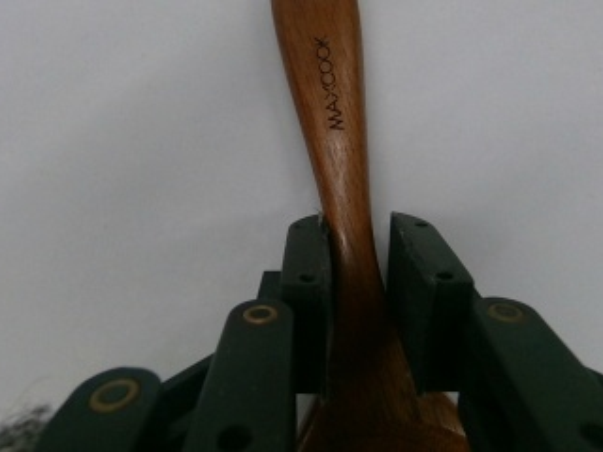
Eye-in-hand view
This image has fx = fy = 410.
Q: I'd like to know which is nearer the camera: point <55, 149> or the spoon near <336, 121>.
[A] the spoon near <336, 121>
[B] point <55, 149>
A: A
Q: Depth reading at point <547, 117>?
[A] 54 millimeters
[B] 114 millimeters
A: B
Q: Estimate, in the real 3D scene, the distance from point <174, 27> to the spoon near <336, 121>.
[A] 66 millimeters
[B] 109 millimeters
A: A
Q: Can you tell me whether point <306, 74> or point <562, 57> is closer to the camera?
[A] point <306, 74>
[B] point <562, 57>
A: A
Q: Can you tell how far point <230, 249> is from the camera?
[A] 114 millimeters
[B] 65 millimeters
[C] 202 millimeters
[D] 36 millimeters
A: A
Q: What's the camera depth reading for point <146, 322>?
[A] 237 millimeters
[B] 113 millimeters
A: B
Q: What distance separates point <562, 57> from point <547, 117>?
[A] 19 millimeters
[B] 31 millimeters
[C] 52 millimeters
A: A
